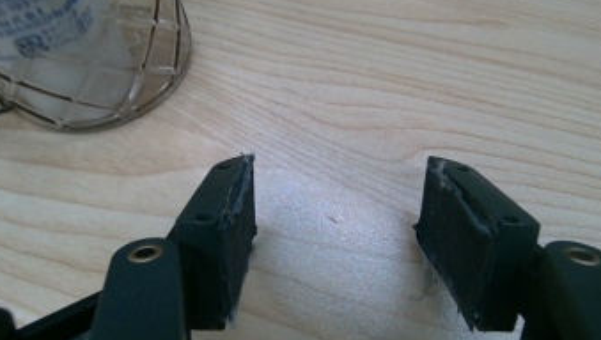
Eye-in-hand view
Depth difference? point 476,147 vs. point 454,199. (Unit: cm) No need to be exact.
5 centimeters.

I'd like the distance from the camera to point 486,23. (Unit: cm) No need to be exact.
15 centimeters.

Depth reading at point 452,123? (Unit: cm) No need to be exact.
13 centimeters.

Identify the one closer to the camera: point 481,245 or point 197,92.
Point 481,245.

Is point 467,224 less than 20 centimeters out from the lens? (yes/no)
Yes.

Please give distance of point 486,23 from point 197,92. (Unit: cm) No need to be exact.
12 centimeters.

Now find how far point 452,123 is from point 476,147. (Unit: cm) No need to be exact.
1 centimeter.

